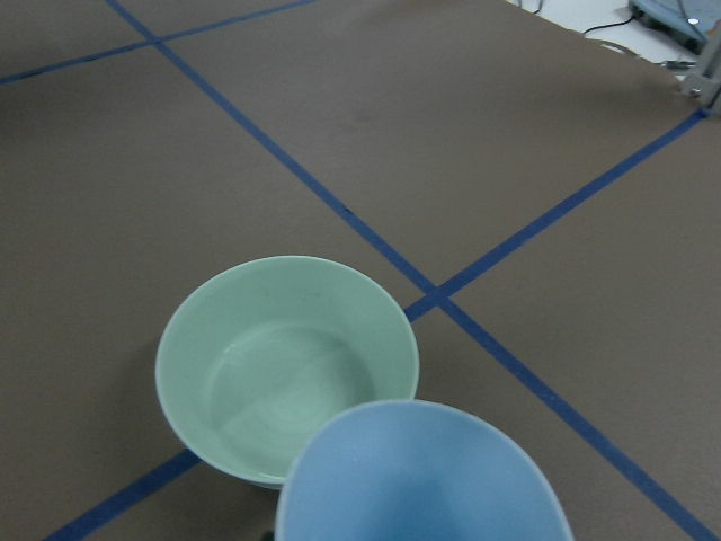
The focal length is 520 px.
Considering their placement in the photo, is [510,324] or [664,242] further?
[664,242]

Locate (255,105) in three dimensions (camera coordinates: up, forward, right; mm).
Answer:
(143, 454, -92)

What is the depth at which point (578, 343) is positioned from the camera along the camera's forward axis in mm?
310

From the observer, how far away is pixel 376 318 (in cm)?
27.5

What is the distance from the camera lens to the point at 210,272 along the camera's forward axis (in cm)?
33.0

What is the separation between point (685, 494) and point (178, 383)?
0.253 m

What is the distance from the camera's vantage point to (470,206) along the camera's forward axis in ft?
1.255

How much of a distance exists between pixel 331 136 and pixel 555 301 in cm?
22.0

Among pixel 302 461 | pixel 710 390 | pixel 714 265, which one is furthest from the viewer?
pixel 714 265

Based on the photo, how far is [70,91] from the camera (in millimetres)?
453

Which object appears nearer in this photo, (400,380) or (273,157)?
(400,380)

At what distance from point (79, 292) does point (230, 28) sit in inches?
13.93

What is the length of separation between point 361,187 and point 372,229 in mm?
44

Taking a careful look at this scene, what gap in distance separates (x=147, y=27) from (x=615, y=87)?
478 mm

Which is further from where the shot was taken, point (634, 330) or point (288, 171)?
point (288, 171)

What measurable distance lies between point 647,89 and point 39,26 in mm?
612

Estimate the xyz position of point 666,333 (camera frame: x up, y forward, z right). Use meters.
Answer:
(-0.040, 0.318, 0.187)

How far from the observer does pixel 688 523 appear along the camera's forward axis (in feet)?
0.801

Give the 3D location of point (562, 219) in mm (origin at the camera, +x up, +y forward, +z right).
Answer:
(36, 380, 148)

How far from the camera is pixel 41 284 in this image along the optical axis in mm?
315

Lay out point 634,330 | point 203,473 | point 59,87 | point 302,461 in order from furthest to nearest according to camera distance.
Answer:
point 59,87
point 634,330
point 203,473
point 302,461

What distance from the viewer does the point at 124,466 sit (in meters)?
0.248

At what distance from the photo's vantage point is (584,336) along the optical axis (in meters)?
0.313
